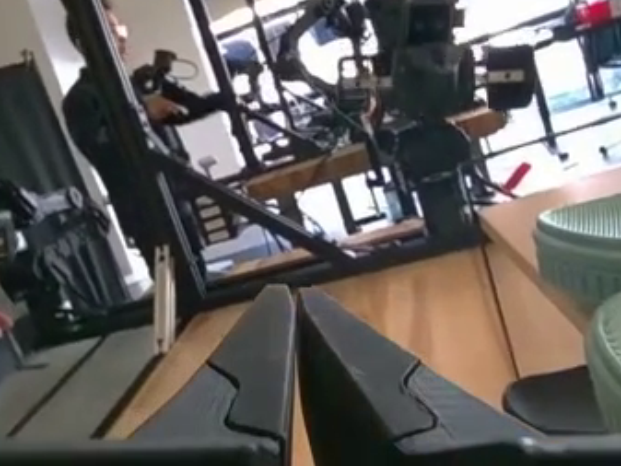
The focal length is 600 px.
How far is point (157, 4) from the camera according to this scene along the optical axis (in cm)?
336.2

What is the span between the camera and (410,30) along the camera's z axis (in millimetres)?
596

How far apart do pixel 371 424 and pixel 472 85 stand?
0.556 metres

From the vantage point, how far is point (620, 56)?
164.31 inches

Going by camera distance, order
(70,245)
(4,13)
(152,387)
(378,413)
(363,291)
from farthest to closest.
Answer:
(4,13), (70,245), (363,291), (152,387), (378,413)

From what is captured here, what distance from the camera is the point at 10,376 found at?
125.44 inches

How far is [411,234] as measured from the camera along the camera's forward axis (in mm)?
807

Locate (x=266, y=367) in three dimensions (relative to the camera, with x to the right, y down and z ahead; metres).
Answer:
(-0.006, 0.016, 0.073)

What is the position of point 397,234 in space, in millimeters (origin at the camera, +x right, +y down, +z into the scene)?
(115, 2, 828)

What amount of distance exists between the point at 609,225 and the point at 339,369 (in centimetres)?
16.9

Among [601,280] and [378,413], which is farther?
[601,280]

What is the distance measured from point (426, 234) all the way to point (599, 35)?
13.329ft

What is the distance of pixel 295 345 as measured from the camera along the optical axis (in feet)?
0.271

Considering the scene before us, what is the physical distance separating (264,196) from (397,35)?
135.4 centimetres

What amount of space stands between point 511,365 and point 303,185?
1.485 m

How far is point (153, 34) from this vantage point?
11.063 ft

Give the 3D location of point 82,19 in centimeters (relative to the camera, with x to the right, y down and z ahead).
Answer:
(-29.3, -27.4, 72.9)

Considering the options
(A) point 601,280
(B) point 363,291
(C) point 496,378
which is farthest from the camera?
(B) point 363,291

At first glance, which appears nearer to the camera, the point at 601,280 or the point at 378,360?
the point at 378,360

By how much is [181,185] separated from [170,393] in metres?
0.309

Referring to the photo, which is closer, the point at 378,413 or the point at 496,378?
the point at 378,413

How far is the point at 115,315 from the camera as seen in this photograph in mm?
889

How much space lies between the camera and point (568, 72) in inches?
166.59
